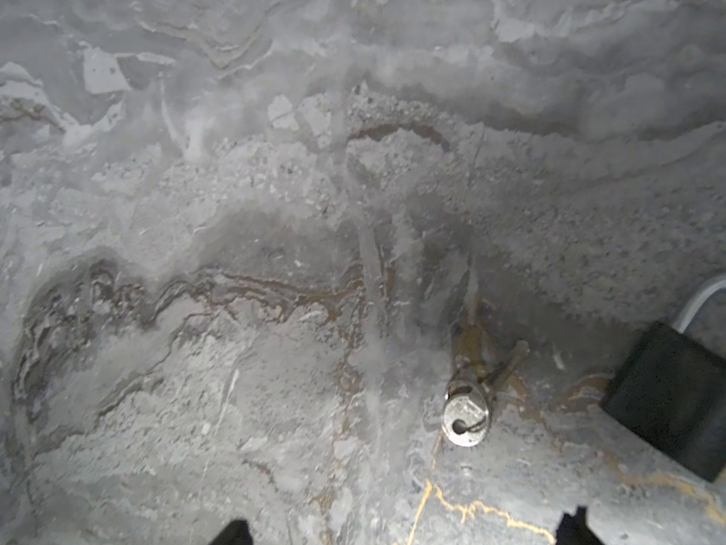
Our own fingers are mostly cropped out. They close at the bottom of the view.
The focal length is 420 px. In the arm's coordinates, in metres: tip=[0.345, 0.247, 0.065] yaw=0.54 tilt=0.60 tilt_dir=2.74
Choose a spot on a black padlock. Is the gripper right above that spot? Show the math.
Black padlock: at (692, 395)
Going straight down, the gripper lands at: (459, 462)
Offset right in the image ≈ 0.066 m
Offset up in the image ≈ 0.028 m
Image right, in the arm's axes = (cos(yaw), sin(yaw)) = (cos(0.54), sin(0.54)) = (0.858, 0.514)
Image up, in the arm's axes = (-sin(yaw), cos(yaw)) = (-0.514, 0.858)
Move = offset right × image right + offset up × image up = 0.066 × (0.858, 0.514) + 0.028 × (-0.514, 0.858) = (0.042, 0.058) m
Target = tip + move = (0.345, 0.247) + (0.042, 0.058) = (0.387, 0.305) m
Distance to move = √(0.042² + 0.058²) = 0.072 m
Lined up (within 0.02 m)? 0.072 ≥ 0.02, so no
